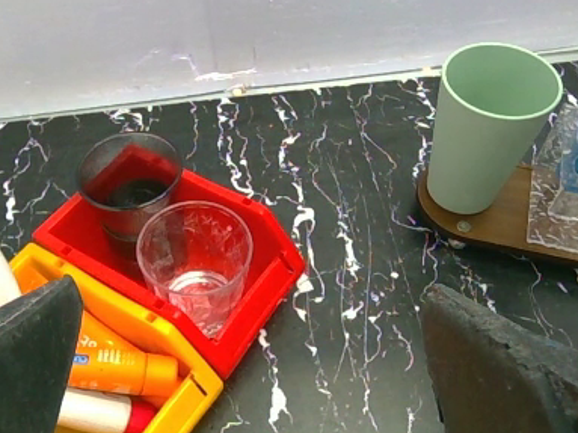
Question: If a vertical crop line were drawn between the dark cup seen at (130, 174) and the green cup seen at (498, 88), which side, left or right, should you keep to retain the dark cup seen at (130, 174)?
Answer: left

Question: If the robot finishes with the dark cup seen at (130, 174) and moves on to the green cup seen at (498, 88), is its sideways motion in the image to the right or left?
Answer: right

